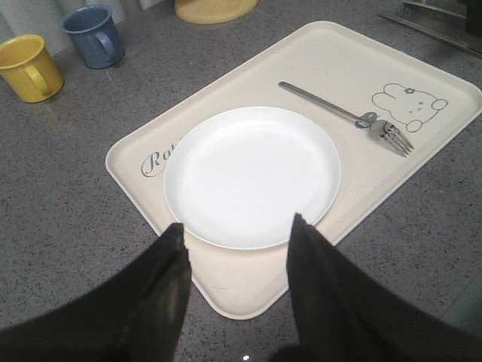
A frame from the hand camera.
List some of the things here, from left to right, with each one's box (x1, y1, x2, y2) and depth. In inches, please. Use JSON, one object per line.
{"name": "yellow mug", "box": [0, 35, 64, 103], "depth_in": 19.2}
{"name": "blue mug", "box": [62, 4, 125, 69], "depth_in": 20.3}
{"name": "beige tray", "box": [106, 22, 482, 319], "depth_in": 18.8}
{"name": "white plate", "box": [164, 106, 340, 250], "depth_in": 15.6}
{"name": "metal fork", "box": [279, 81, 414, 157], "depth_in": 15.9}

